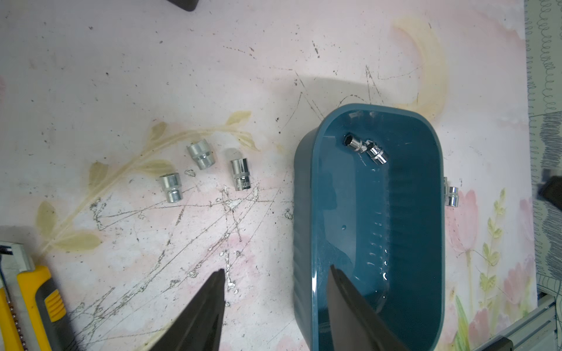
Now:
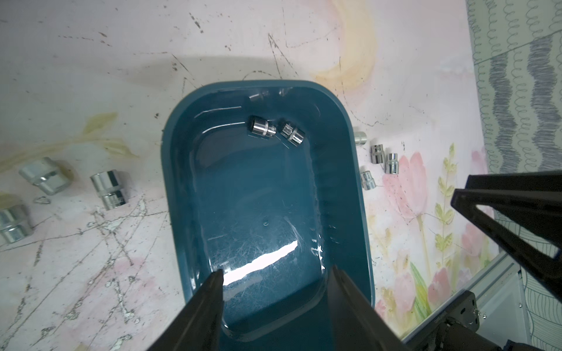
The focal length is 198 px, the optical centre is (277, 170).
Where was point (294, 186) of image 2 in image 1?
[370, 200]
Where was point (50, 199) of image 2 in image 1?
[195, 173]
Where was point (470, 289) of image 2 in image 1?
[507, 336]
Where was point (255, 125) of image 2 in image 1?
[352, 141]
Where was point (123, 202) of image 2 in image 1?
[249, 186]
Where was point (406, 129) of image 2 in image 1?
[465, 167]
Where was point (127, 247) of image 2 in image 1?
[239, 225]
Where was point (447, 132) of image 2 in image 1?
[499, 177]
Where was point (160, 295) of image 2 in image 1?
[255, 273]
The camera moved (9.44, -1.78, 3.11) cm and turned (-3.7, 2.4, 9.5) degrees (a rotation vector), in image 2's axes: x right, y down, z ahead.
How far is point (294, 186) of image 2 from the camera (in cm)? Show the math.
In image 1: (370, 200)
Lens distortion: small
With the camera's turn undone = (370, 200) rotated by (3.7, -2.4, -9.5) degrees = (362, 172)
Disparity in x = 362 - 294 = 68 px
Pixels from centre = 362 - 277 = 85 px
Depth = (focal length * move right - pixels from centre * move ahead) / disparity = (198 * 9.44 - 85 * 3.11) / 68 = (1869.12 - 264.35) / 68 = 1604.77 / 68 = 23.6 cm
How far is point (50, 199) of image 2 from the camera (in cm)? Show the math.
In image 1: (195, 173)
Lens distortion: small
With the camera's turn undone = (195, 173) rotated by (3.7, -2.4, -9.5) degrees = (186, 175)
Disparity in x = 186 - 50 = 136 px
Pixels from centre = 186 - 277 = -91 px
Depth = (focal length * move right - pixels from centre * move ahead) / disparity = (198 * 9.44 - (-91) * 3.11) / 136 = (1869.12 - (-283.01)) / 136 = 2152.13 / 136 = 15.8 cm
